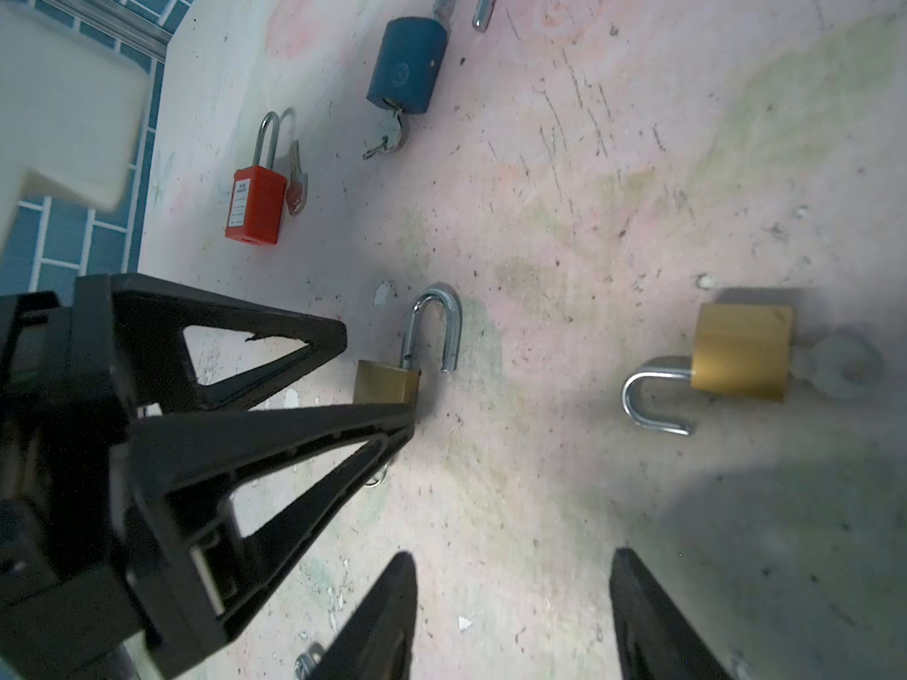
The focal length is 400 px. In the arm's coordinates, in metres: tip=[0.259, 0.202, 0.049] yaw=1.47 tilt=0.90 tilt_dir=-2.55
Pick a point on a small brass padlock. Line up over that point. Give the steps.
Small brass padlock: pixel (740, 350)
Spot straight below the gripper: (579, 536)
Offset right in the image: about 0.049 m
Offset up in the image: about 0.047 m
Image right, in the arm's axes = (cos(yaw), sin(yaw)) = (cos(1.47), sin(1.47)) = (0.101, 0.995)
Image up, in the arm's axes = (-sin(yaw), cos(yaw)) = (-0.995, 0.101)
Move = offset right * image right + offset up * image up = 0.049 * (0.101, 0.995) + 0.047 * (-0.995, 0.101) = (-0.042, 0.054) m
Goal = tip + move = (0.259, 0.202) + (-0.042, 0.054) = (0.217, 0.256) m
Length of the move = sqrt((-0.042)^2 + 0.054^2) = 0.068 m
Lined up before moving (within 0.02 m)? 0.068 >= 0.02, so no
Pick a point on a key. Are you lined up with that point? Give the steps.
Key: pixel (844, 371)
Spot straight below the gripper: (579, 536)
Offset right in the image: about 0.068 m
Offset up in the image: about 0.042 m
Image right, in the arm's axes = (cos(yaw), sin(yaw)) = (cos(1.47), sin(1.47)) = (0.101, 0.995)
Image up, in the arm's axes = (-sin(yaw), cos(yaw)) = (-0.995, 0.101)
Move = offset right * image right + offset up * image up = 0.068 * (0.101, 0.995) + 0.042 * (-0.995, 0.101) = (-0.035, 0.072) m
Goal = tip + move = (0.259, 0.202) + (-0.035, 0.072) = (0.224, 0.274) m
Length of the move = sqrt((-0.035)^2 + 0.072^2) = 0.080 m
Lined up (within 0.02 m)? 0.080 >= 0.02, so no
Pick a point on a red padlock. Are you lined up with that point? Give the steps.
Red padlock: pixel (256, 202)
Spot straight below the gripper: (579, 536)
Offset right in the image: about -0.220 m
Offset up in the image: about 0.169 m
Image right, in the arm's axes = (cos(yaw), sin(yaw)) = (cos(1.47), sin(1.47)) = (0.101, 0.995)
Image up, in the arm's axes = (-sin(yaw), cos(yaw)) = (-0.995, 0.101)
Move = offset right * image right + offset up * image up = -0.220 * (0.101, 0.995) + 0.169 * (-0.995, 0.101) = (-0.190, -0.202) m
Goal = tip + move = (0.259, 0.202) + (-0.190, -0.202) = (0.069, 0.000) m
Length of the move = sqrt((-0.190)^2 + (-0.202)^2) = 0.277 m
Lined up (within 0.02 m)? 0.277 >= 0.02, so no
